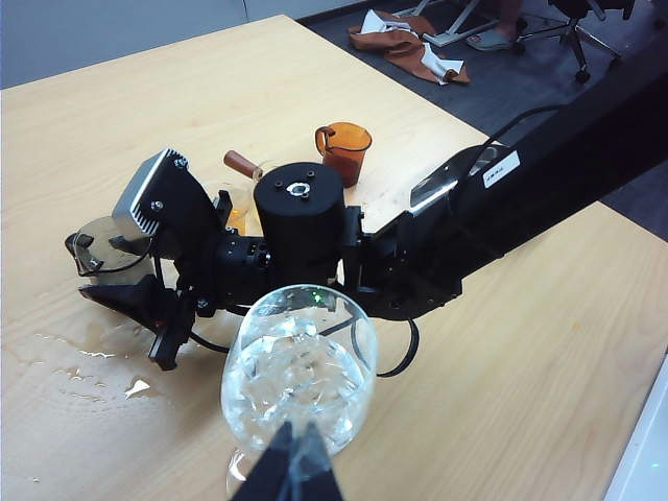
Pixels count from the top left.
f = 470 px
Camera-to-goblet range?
234 mm

